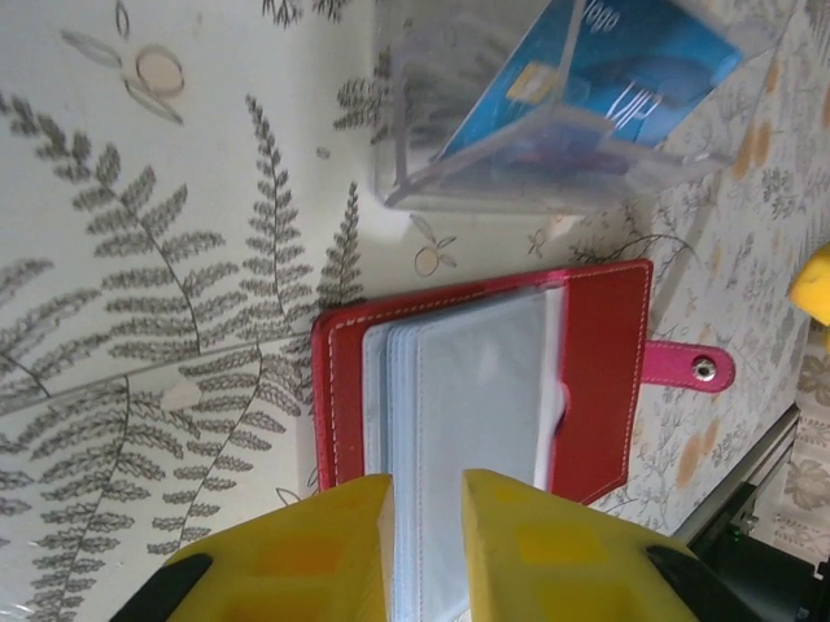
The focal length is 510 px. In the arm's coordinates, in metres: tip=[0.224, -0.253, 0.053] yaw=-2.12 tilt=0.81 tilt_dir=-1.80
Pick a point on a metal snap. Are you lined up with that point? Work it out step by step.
Metal snap: pixel (706, 371)
Going straight down, the gripper lands at: (331, 441)
Error right in the picture ≈ 0.179 m
Error up in the picture ≈ -0.023 m, after correcting for the viewing angle (in raw pixels, the point is above the landing spot)
Picture right, in the arm's axes = (cos(yaw), sin(yaw)) = (cos(-2.12), sin(-2.12)) = (-0.522, -0.853)
Picture up, in the arm's axes = (-sin(yaw), cos(yaw)) = (0.853, -0.522)
Move = error right * picture right + error up * picture up = 0.179 * (-0.522, -0.853) + (-0.023) * (0.853, -0.522) = (-0.113, -0.141) m
New position = tip + move = (0.224, -0.253) + (-0.113, -0.141) = (0.111, -0.394) m
Length of the move = sqrt((-0.113)^2 + (-0.141)^2) = 0.181 m
Lined up (within 0.02 m)? 0.181 >= 0.02, so no
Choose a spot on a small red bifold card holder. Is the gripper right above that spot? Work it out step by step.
Small red bifold card holder: pixel (599, 376)
Going straight down, the gripper lands at: (331, 441)
Error right in the picture ≈ 0.123 m
Error up in the picture ≈ -0.016 m, after correcting for the viewing angle (in raw pixels, the point is above the landing spot)
Picture right, in the arm's axes = (cos(yaw), sin(yaw)) = (cos(-2.12), sin(-2.12)) = (-0.522, -0.853)
Picture up, in the arm's axes = (-sin(yaw), cos(yaw)) = (0.853, -0.522)
Move = error right * picture right + error up * picture up = 0.123 * (-0.522, -0.853) + (-0.016) * (0.853, -0.522) = (-0.078, -0.097) m
New position = tip + move = (0.224, -0.253) + (-0.078, -0.097) = (0.146, -0.350) m
Length of the move = sqrt((-0.078)^2 + (-0.097)^2) = 0.124 m
Lined up (within 0.02 m)? 0.124 >= 0.02, so no
